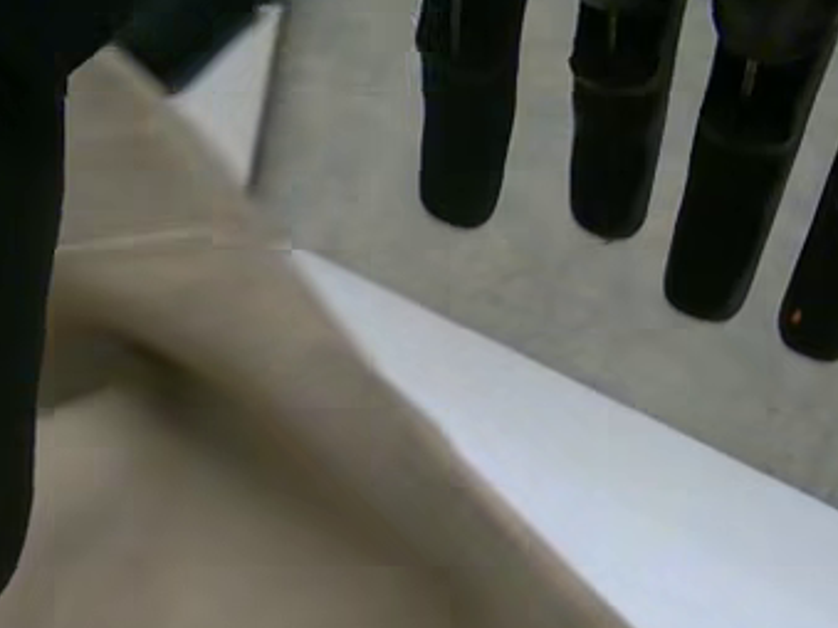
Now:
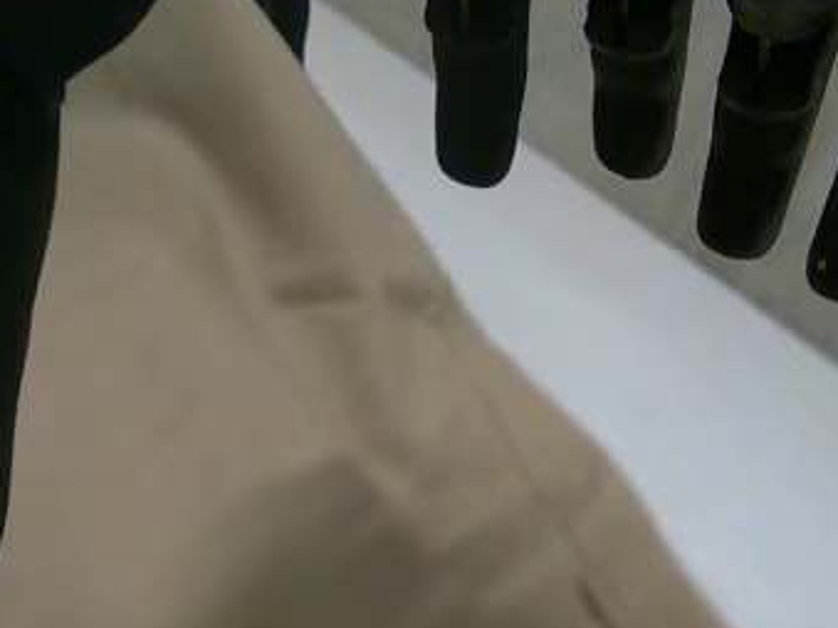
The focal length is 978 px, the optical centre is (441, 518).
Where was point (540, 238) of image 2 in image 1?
[680, 515]
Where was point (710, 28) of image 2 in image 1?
hidden
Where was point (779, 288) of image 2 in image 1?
out of view
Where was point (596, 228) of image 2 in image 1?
[736, 494]
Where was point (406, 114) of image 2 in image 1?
[513, 401]
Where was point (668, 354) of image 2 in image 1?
out of view
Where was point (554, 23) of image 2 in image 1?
[654, 291]
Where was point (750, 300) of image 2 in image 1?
out of view
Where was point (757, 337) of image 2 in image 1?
out of view
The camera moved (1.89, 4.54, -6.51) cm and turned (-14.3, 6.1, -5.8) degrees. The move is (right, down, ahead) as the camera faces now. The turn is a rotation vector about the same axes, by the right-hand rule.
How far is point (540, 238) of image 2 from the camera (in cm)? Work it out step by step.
Same point in image 1: (680, 515)
Lens distortion: small
Without the rotation = (680, 515) rotated by (14.3, -6.1, 5.8) degrees = (589, 288)
Shift in y = 288 - 238 = 50 px
Pixels from centre = 288 - 518 = -230 px
Depth = (focal length × move down - pixels from centre × move ahead) / shift = (978 × 4.54 - (-230) × (-6.51)) / 50 = (4440.12 - 1497.3) / 50 = 2942.82 / 50 = 58.9 cm
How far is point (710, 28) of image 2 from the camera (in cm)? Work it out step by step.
Same point in image 1: hidden, so can't triangulate
Estimated depth ≈ 61.2 cm
